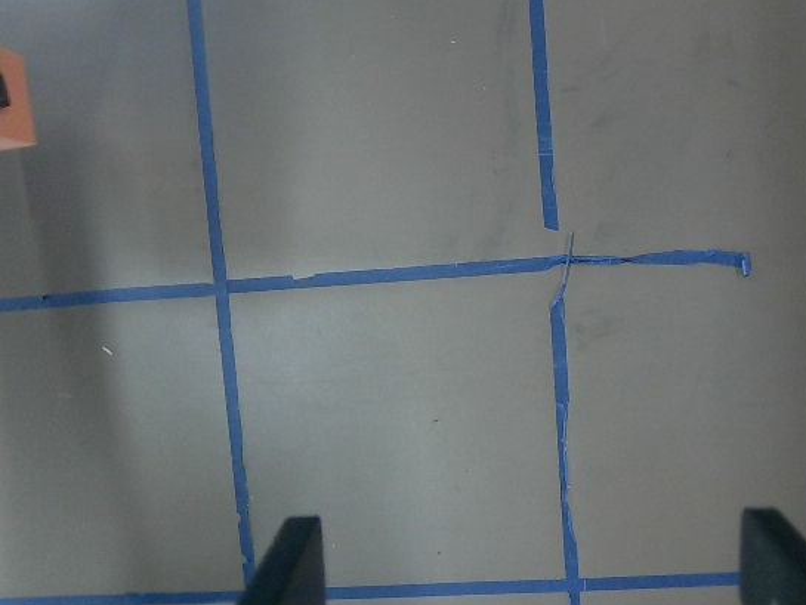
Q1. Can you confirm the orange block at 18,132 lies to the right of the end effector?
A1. no

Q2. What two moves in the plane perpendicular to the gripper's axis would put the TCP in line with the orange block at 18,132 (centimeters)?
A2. 26.8 cm to the left / 11.7 cm up

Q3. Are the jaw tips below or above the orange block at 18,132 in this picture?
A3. below

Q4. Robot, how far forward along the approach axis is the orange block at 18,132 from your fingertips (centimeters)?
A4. 22.9 cm

